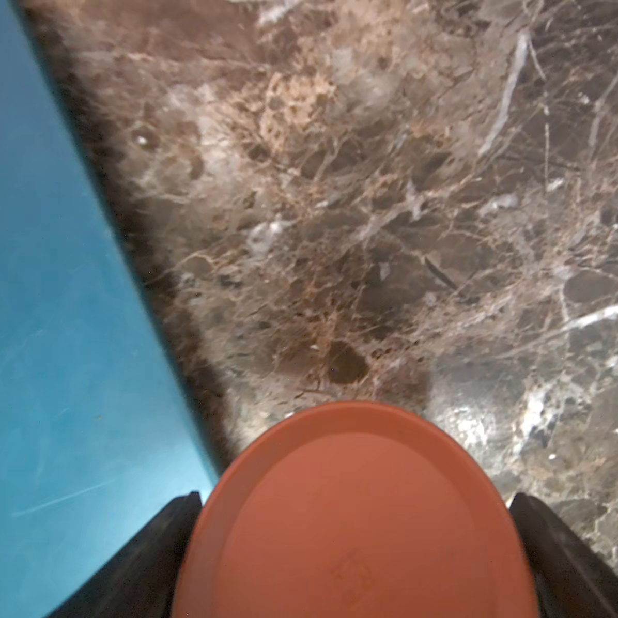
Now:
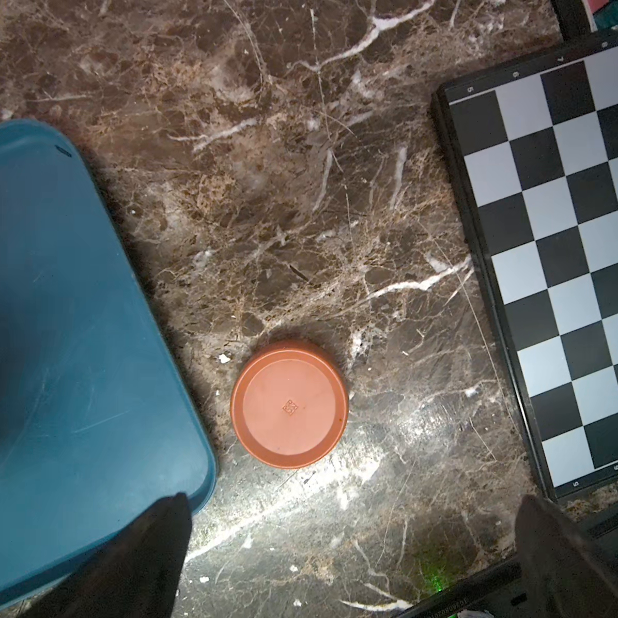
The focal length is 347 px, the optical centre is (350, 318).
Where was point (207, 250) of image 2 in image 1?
[274, 222]
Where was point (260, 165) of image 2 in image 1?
[384, 58]
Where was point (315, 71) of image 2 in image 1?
out of view
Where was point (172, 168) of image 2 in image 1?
[218, 58]
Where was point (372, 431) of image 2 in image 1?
hidden
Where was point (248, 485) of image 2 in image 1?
out of view
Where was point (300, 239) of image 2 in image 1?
[450, 209]
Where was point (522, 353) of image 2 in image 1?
out of view
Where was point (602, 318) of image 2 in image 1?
out of view
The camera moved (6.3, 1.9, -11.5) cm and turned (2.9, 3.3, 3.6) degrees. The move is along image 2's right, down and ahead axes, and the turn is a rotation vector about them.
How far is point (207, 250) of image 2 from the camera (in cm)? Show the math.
Match in image 1: (274, 222)
Lens distortion: small, but non-square pixels can throw off triangulation
Estimated depth: about 24.5 cm
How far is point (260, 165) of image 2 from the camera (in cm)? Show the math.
Match in image 1: (384, 58)
Lens distortion: small, but non-square pixels can throw off triangulation
Estimated depth: about 24.5 cm
